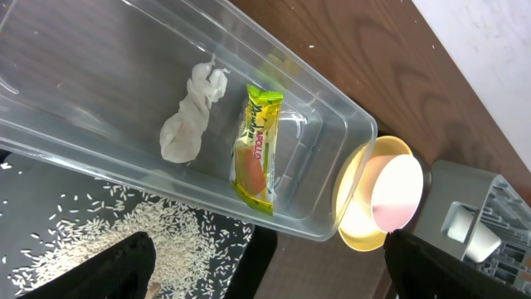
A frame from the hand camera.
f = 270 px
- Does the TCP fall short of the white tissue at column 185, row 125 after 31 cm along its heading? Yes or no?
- no
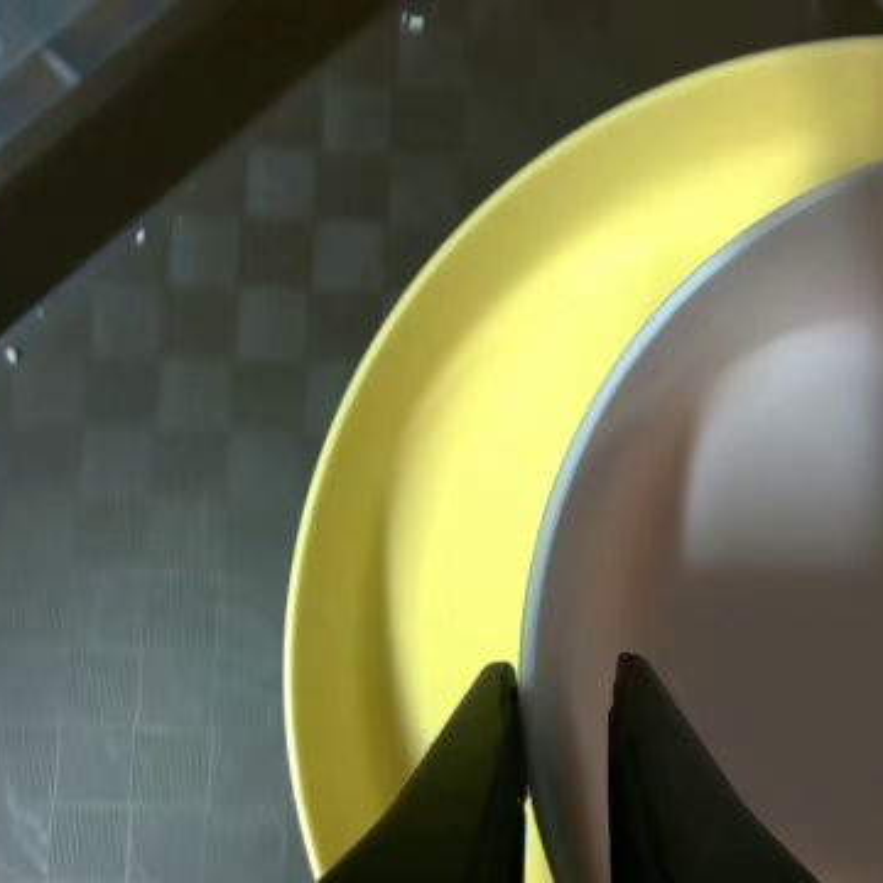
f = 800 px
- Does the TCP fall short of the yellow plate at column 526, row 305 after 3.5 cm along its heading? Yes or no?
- yes
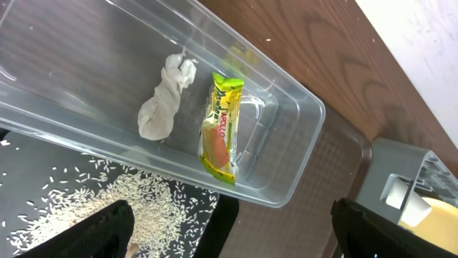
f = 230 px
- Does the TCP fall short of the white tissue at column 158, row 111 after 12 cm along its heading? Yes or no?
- yes
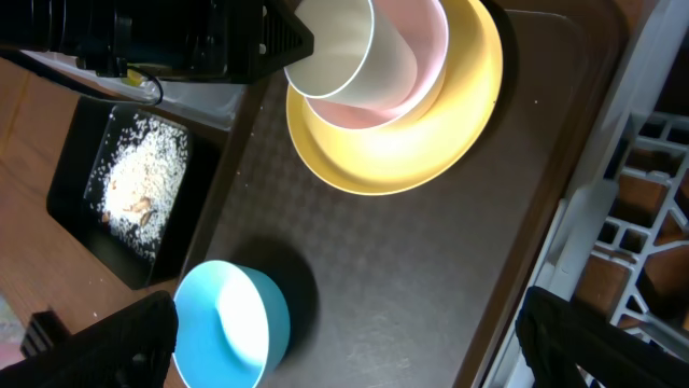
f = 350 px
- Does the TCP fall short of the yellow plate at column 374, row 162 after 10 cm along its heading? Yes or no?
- yes
